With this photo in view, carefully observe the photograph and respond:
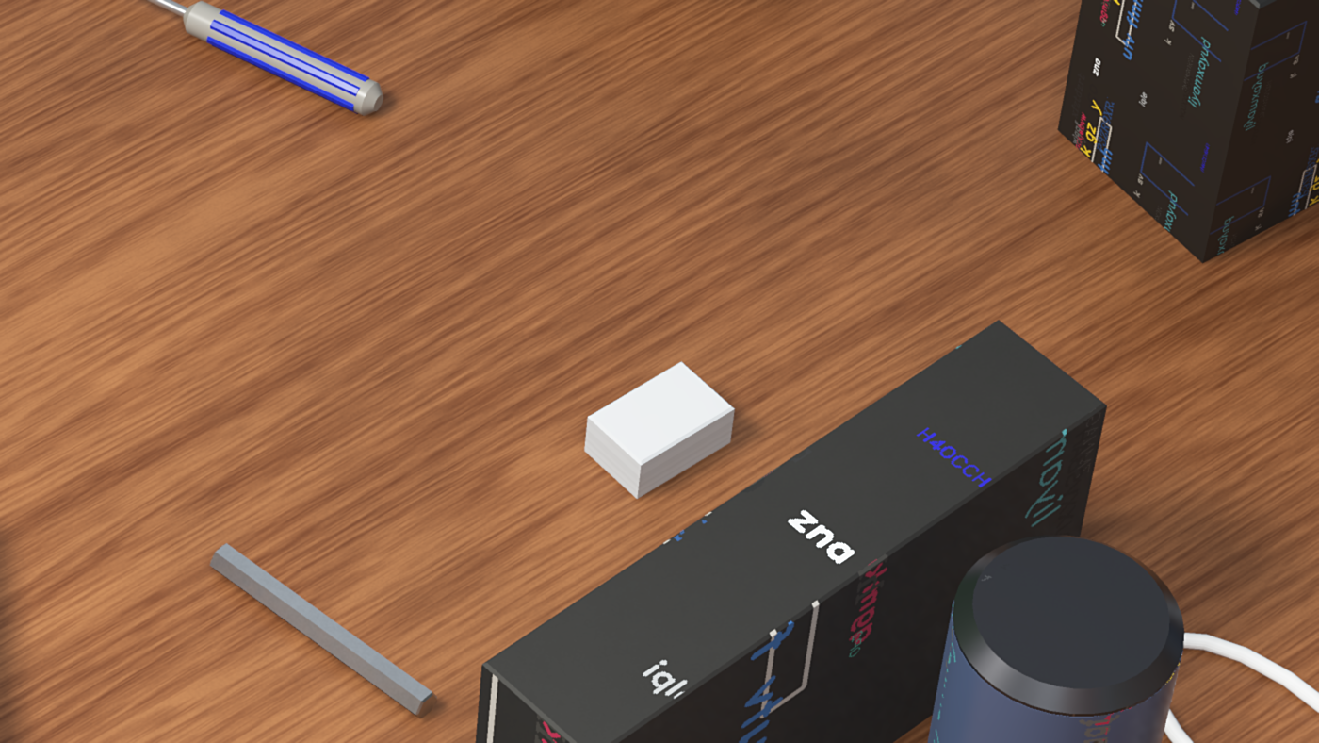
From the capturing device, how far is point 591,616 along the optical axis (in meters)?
1.23

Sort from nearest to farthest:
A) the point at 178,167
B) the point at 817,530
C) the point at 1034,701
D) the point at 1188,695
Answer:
the point at 1034,701 → the point at 817,530 → the point at 1188,695 → the point at 178,167

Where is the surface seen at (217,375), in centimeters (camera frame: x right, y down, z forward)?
(-11.8, 0.1, 139.0)

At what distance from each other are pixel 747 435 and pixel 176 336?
15.6 centimetres

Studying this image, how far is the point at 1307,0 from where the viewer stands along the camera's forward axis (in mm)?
1388

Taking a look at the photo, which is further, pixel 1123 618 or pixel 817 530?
pixel 817 530

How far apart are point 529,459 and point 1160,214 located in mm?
201

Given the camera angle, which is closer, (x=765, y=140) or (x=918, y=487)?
(x=918, y=487)

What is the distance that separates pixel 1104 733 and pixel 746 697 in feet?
0.35

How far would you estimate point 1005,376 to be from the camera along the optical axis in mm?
1295

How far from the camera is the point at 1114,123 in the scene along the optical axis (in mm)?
1453

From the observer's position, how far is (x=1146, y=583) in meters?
1.19

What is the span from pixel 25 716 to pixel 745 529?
19.3 centimetres

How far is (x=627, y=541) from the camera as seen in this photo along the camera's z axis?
4.468 feet

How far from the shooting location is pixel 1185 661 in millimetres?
1349

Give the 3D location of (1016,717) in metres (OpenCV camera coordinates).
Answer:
(0.080, 0.078, 1.171)

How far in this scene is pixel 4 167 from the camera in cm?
143.7

